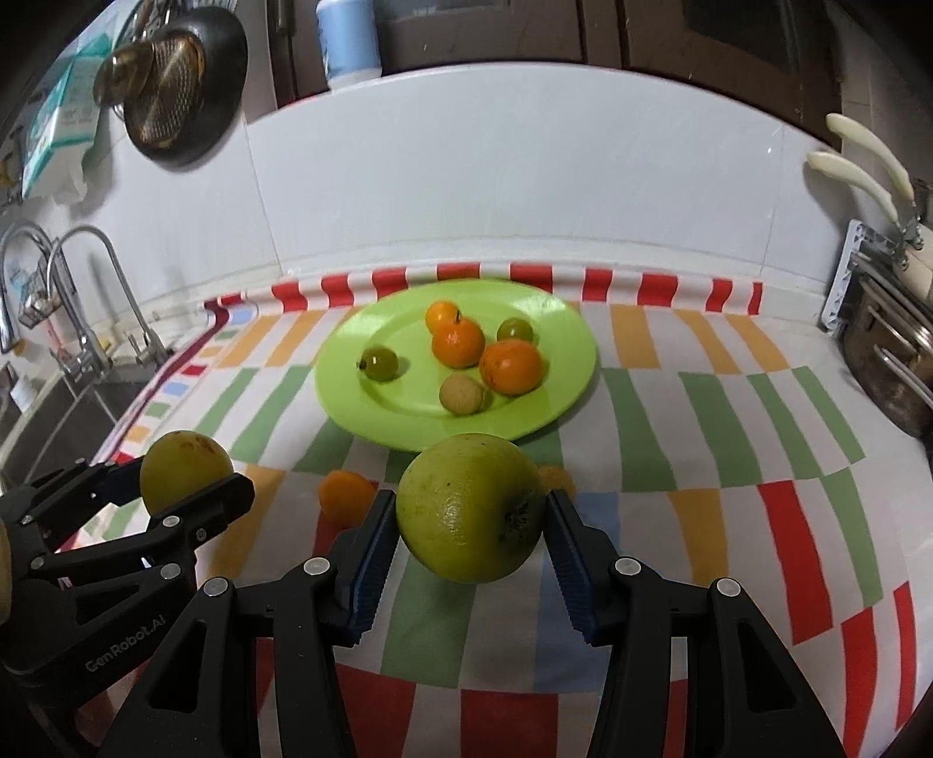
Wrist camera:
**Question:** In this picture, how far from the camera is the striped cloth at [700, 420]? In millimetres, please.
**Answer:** From where the picture was taken, the striped cloth at [700, 420] is about 220 mm away.

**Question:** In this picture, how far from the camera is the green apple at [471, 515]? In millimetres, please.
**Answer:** From where the picture was taken, the green apple at [471, 515] is about 90 mm away.

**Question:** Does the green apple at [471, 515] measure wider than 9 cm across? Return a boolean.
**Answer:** false

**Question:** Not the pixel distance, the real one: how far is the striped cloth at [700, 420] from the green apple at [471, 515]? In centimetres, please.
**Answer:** The Euclidean distance from the striped cloth at [700, 420] to the green apple at [471, 515] measures 20.9 cm.

